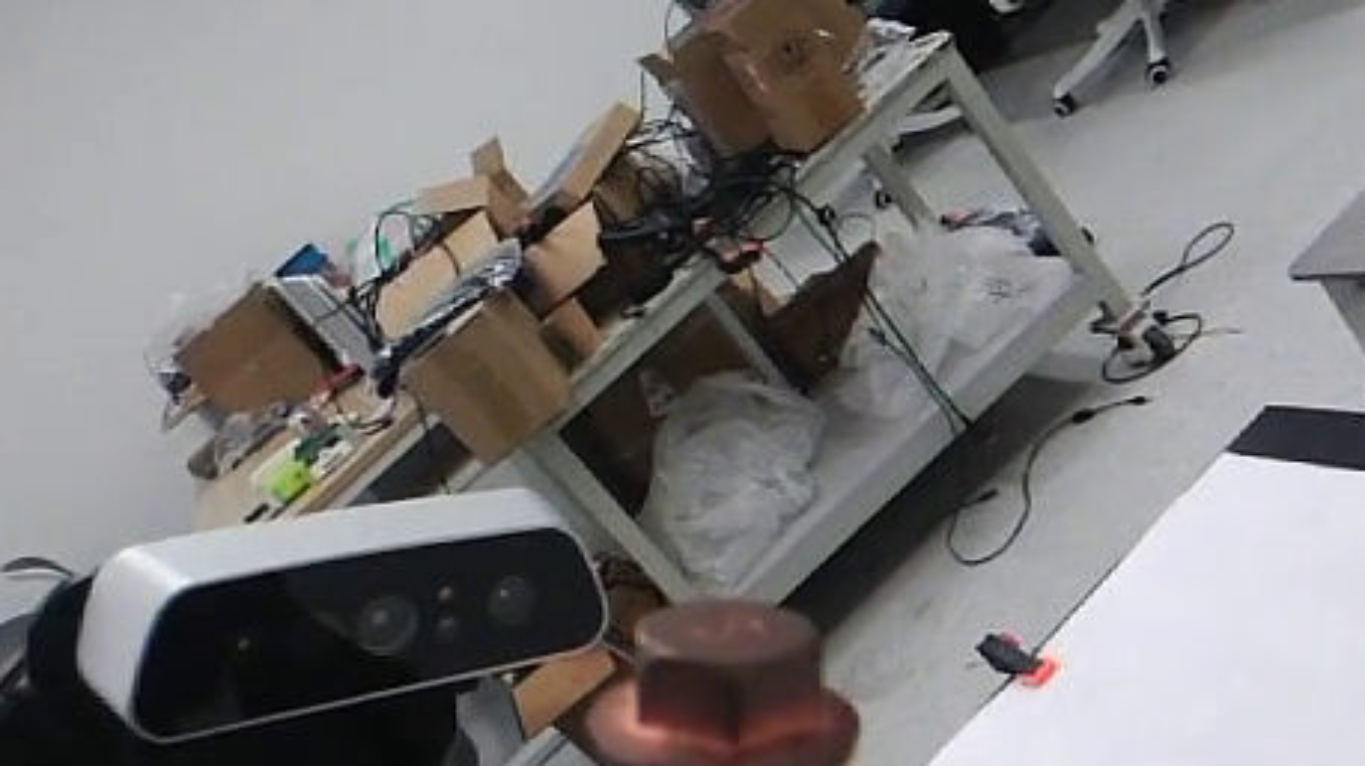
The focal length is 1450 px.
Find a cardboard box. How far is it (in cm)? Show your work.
Position in the image: (490, 377)
Edge pixels: (448, 326), (535, 428)
Size in pixels = sqrt((535 - 448)^2 + (428 - 326)^2) = 134 px
True size: about 22.2 cm
Depth = focal length * true size / size in pixels = 1450 * 22.2 / 134 = 240.2 cm
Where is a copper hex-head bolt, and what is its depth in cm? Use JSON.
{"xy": [728, 698], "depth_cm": 10.8}
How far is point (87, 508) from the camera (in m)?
4.39
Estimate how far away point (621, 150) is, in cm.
284.6
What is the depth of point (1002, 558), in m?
2.58
